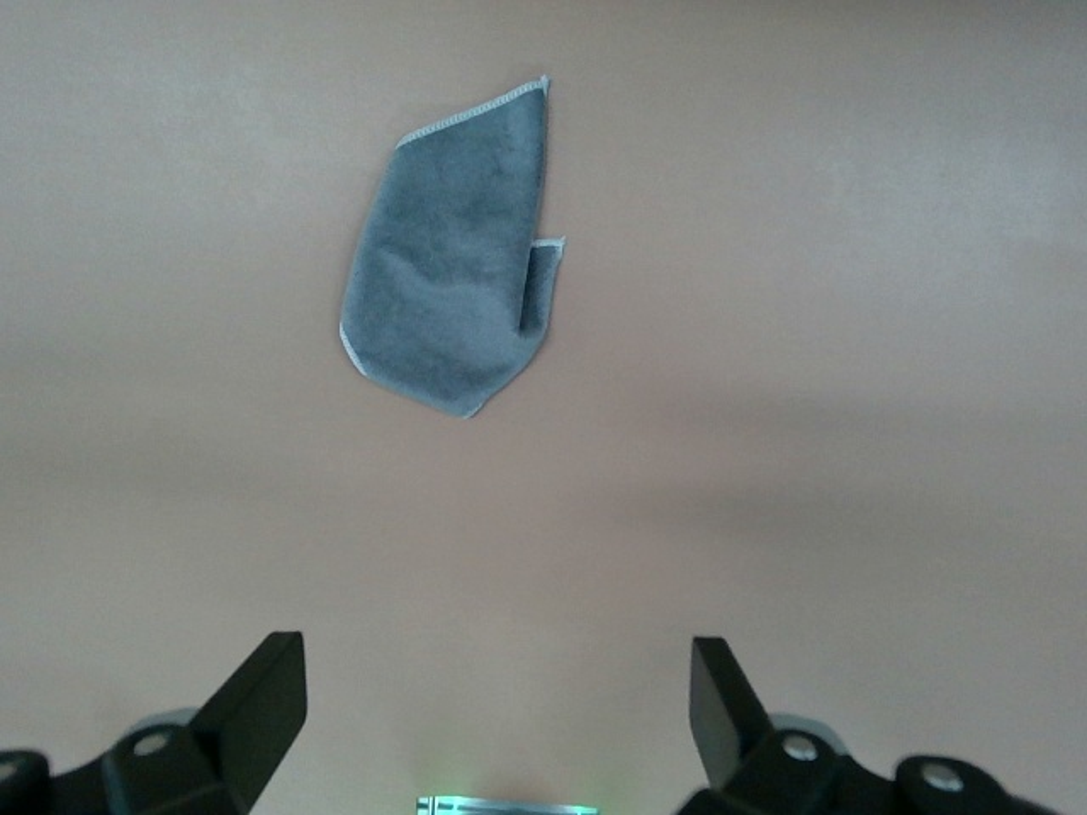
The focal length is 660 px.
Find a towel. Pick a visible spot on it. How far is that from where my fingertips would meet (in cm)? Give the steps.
Where the fingertips would meet: pixel (504, 649), depth ≈ 16.4 cm
Towel: pixel (449, 255), depth ≈ 55.2 cm
Ahead = object depth − fingertip depth = 55.2 − 16.4 = 38.8 cm
Right of the fingertips ≈ -7.2 cm
Down from the fingertips ≈ -19.0 cm
Distance = √(ahead² + right² + down²) = √(38.8² + (-7.2)² + (-19.0)²) = 43.8 cm
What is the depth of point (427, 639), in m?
0.65
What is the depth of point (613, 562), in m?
0.63
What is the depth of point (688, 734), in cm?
68.4
